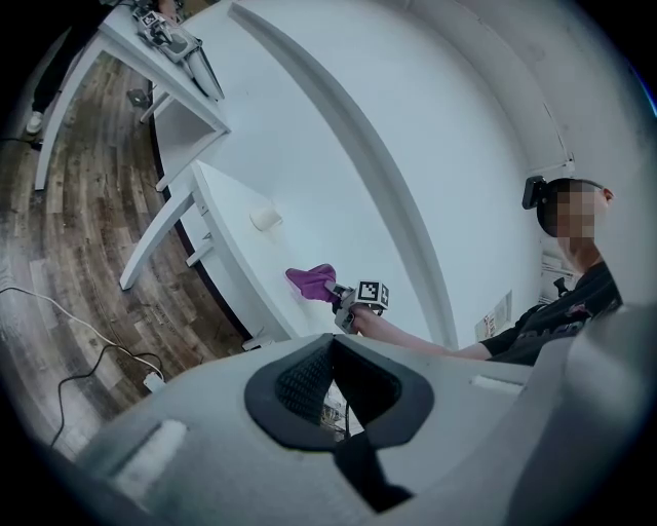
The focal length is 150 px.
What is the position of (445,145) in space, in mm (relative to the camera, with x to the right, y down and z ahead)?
(730, -720, 720)

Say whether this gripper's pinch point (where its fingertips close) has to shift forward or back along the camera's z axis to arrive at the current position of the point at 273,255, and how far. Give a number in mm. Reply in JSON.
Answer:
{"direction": "forward", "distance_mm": 419}

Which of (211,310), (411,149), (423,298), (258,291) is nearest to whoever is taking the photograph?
(258,291)

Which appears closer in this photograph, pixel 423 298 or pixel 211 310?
pixel 211 310

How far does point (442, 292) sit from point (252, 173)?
1455mm

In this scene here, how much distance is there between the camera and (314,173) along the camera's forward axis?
0.85 metres

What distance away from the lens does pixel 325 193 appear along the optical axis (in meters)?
0.88

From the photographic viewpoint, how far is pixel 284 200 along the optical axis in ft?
2.86

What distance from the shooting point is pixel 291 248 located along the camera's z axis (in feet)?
2.64

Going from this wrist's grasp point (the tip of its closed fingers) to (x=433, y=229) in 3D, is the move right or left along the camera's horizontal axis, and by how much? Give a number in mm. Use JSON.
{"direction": "right", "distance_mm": 593}

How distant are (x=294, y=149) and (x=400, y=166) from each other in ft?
2.07

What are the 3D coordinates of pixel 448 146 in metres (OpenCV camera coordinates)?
(0.757, -0.721, 0.722)

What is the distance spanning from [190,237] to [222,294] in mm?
464

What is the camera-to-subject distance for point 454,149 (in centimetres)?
72.7

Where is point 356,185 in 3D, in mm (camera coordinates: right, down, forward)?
(161, -441, 880)

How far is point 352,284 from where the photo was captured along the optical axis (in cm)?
97.3

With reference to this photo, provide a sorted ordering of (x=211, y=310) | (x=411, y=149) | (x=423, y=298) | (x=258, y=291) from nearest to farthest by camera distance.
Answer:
1. (x=258, y=291)
2. (x=411, y=149)
3. (x=211, y=310)
4. (x=423, y=298)

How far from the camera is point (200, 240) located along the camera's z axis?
2.893 feet

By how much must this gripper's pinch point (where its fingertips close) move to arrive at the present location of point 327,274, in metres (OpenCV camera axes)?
(-0.015, 0.001, 0.405)

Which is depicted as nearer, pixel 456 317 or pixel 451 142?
pixel 451 142

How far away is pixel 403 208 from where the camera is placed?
2.921ft

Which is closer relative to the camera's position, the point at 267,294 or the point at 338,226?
the point at 267,294

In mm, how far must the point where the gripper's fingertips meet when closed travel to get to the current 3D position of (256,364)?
63

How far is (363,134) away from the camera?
791 mm

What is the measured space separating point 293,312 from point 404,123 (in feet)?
3.69

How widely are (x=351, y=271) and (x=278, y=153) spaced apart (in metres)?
0.86

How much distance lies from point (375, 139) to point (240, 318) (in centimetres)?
144.3
